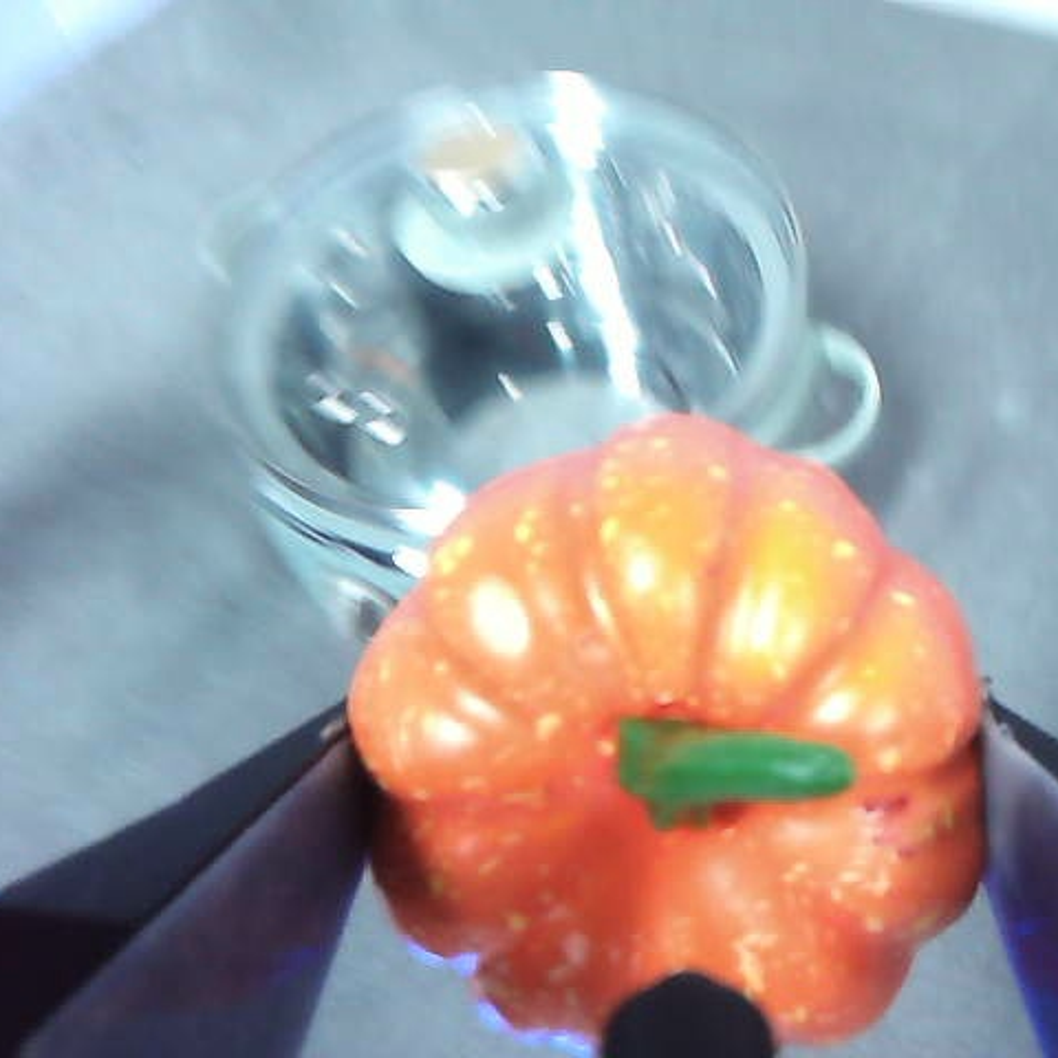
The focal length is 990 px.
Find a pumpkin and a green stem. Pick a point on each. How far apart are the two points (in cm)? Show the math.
Pumpkin: at (666, 761), depth: about 10.8 cm
Green stem: at (732, 768), depth: about 10.6 cm
Gap across the image: about 0.7 cm
Depth gap = 10.8 - 10.6 = 0.2 cm
Distance = sqrt(gap across the image^2 + depth gap^2) = sqrt(0.7^2 + 0.2^2) = 0.7 cm
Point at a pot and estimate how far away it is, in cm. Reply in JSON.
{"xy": [525, 331], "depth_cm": 51.9}
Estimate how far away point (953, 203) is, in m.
0.614
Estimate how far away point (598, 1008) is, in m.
0.118
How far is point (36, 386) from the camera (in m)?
0.589
